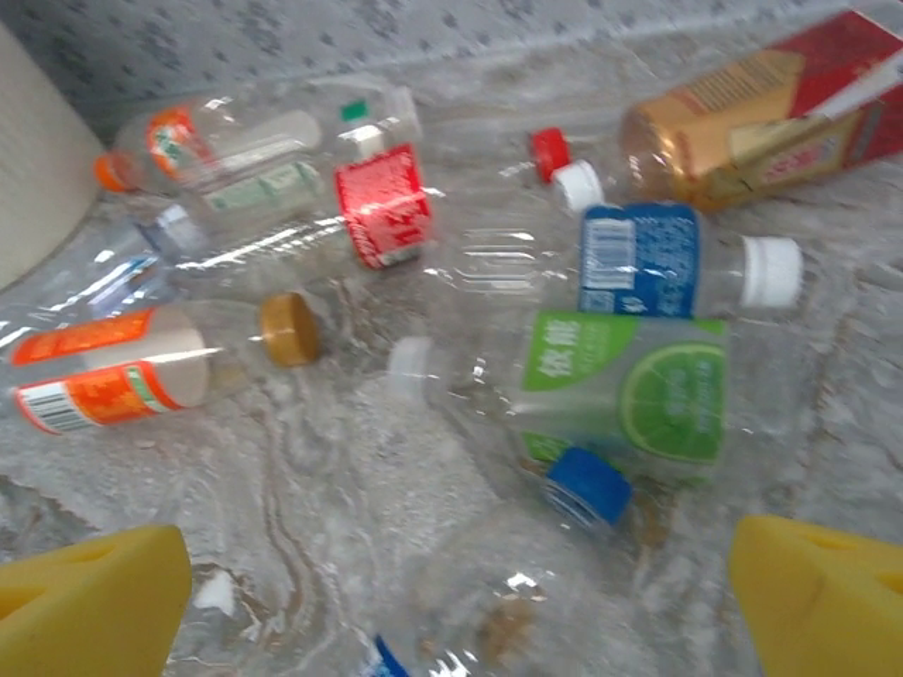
Which side edge, right or left, would the green-label bottle seen at (628,388) leave the frame through if it took the longest horizontal path out? -> Left.
Dragging the green-label bottle seen at (628,388) to the right in the image: toward the centre or away from the centre? -> Away from the centre.
